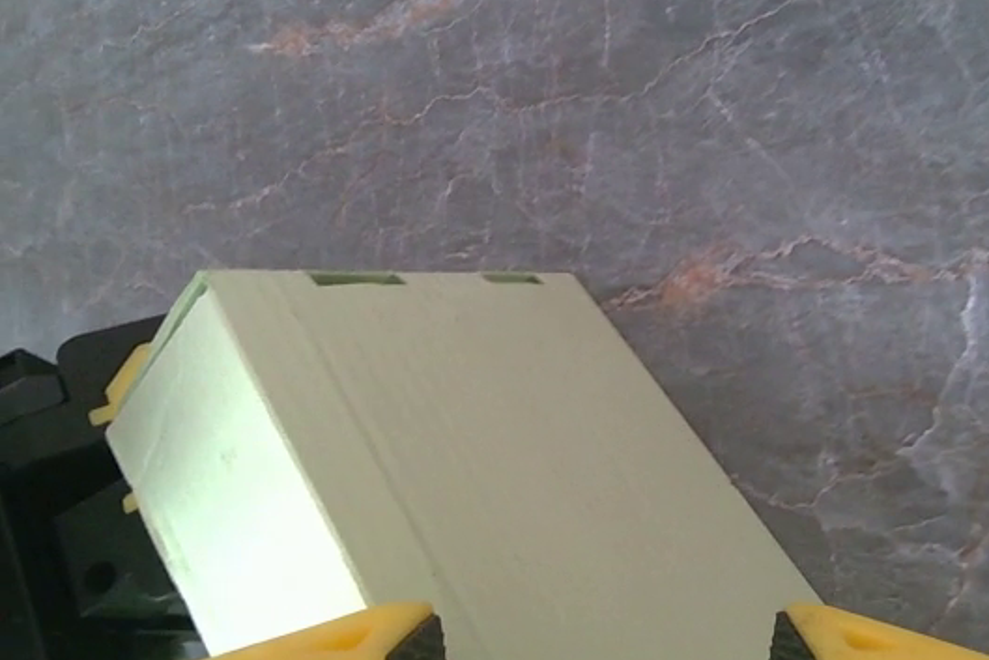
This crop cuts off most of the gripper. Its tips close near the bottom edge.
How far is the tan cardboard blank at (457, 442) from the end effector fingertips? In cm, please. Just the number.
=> 4.6
